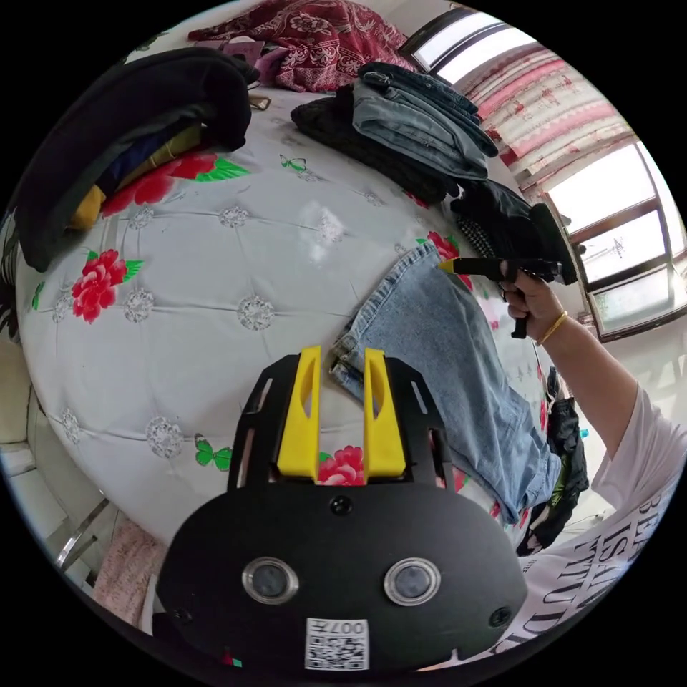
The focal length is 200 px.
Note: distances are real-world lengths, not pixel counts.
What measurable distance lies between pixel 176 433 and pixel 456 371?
617 millimetres

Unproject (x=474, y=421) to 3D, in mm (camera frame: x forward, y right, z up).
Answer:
(496, 374, -210)

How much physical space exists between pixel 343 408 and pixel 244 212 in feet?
1.466

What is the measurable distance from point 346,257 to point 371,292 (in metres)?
0.096

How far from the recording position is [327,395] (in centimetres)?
34.4

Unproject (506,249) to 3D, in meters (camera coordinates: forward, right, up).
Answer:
(0.669, 0.729, 0.460)

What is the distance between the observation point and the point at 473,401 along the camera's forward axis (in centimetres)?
50.2

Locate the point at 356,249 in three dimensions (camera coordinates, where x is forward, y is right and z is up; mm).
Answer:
(439, 23, 239)

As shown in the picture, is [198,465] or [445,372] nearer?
[198,465]

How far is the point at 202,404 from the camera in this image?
0.250m

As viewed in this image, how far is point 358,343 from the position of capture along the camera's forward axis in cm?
36.4

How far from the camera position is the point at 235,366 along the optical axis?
0.938 ft

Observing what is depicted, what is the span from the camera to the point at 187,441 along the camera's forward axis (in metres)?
0.224

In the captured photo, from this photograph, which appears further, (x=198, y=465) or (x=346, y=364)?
(x=346, y=364)

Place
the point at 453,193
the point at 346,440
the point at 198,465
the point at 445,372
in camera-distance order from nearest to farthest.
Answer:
the point at 198,465 < the point at 346,440 < the point at 445,372 < the point at 453,193

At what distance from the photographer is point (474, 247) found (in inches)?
31.24

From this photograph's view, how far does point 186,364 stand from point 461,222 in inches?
44.47

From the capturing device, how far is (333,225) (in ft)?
1.388

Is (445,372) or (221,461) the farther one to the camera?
(445,372)

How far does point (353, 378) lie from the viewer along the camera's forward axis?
36.8cm

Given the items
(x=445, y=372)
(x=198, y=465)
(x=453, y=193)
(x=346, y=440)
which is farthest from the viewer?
(x=453, y=193)

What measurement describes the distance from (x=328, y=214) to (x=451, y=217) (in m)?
0.715

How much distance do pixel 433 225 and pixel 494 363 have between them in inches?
22.15
